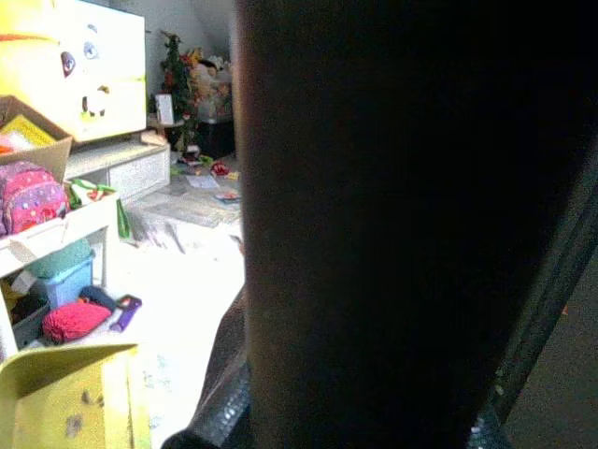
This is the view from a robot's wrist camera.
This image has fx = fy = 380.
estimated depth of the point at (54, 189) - 1048 mm
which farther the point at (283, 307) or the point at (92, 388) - the point at (92, 388)
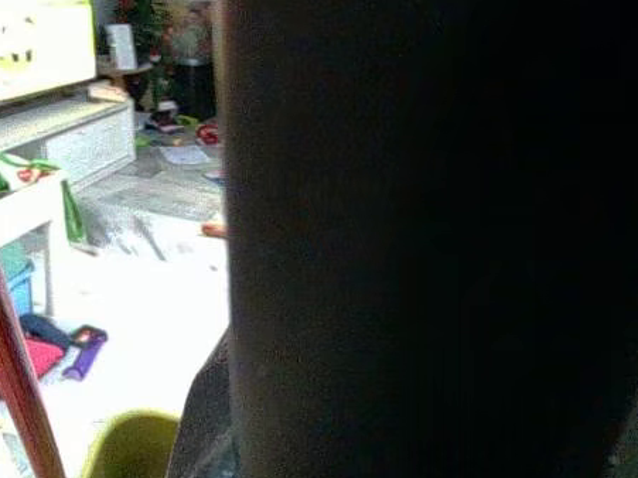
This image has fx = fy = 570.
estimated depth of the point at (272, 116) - 60 mm
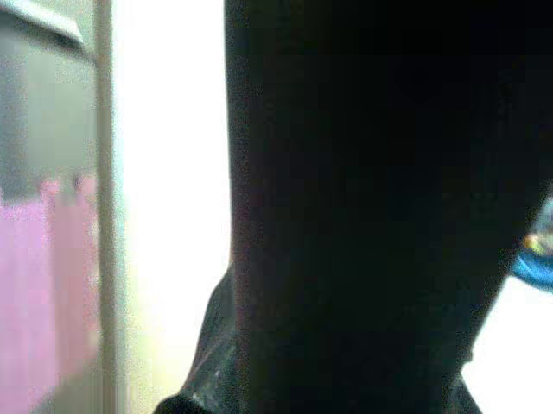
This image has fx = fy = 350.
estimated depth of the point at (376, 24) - 53 mm
